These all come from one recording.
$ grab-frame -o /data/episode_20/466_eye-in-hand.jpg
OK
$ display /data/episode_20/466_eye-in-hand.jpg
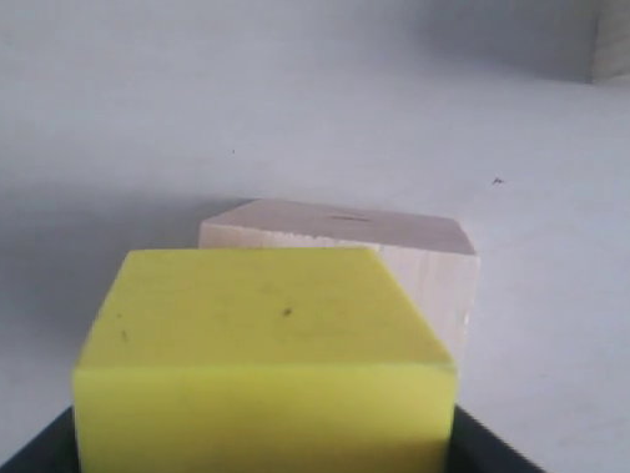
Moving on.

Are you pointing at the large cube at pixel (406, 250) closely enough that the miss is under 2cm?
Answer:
nope
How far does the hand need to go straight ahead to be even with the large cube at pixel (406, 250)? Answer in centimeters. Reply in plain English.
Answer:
Counting only the direction the gripper points, the large cube at pixel (406, 250) is ahead of the jaw tips by 6.2cm.
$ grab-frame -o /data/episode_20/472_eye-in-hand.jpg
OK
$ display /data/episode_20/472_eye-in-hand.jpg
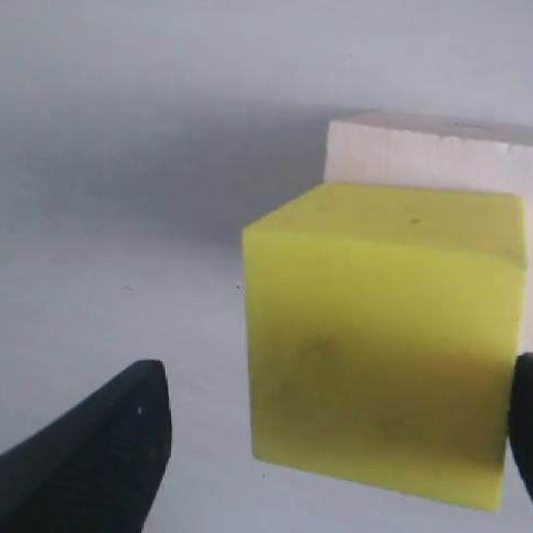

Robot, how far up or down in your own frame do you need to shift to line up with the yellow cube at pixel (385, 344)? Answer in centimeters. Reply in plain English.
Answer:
For the arm to point straight at the yellow cube at pixel (385, 344), its up/down shift in the gripper's own frame is 1.1cm up.
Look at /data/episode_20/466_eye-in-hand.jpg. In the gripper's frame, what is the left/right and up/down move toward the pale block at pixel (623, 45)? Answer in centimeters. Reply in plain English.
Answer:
Getting the TCP in line with the pale block at pixel (623, 45) takes 11.3cm to the right and 7.3cm up.
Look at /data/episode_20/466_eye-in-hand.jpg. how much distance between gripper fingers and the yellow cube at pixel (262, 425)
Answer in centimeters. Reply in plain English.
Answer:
Measured at the fingertips, my distance to the yellow cube at pixel (262, 425) is 3.3cm.
